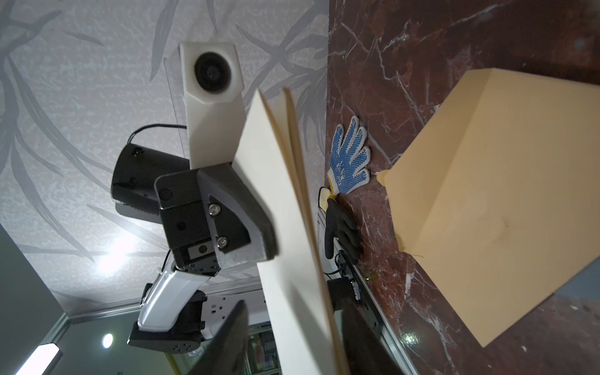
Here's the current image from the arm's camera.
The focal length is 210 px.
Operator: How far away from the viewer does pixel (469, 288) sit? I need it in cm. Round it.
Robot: 22 centimeters
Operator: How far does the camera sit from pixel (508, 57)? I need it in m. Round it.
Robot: 0.17 meters
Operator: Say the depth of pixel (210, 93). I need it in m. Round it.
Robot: 0.14 meters
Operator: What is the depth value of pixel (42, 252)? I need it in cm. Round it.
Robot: 65 centimeters
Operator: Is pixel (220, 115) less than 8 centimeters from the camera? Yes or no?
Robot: no
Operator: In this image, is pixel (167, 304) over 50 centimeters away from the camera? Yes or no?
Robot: no
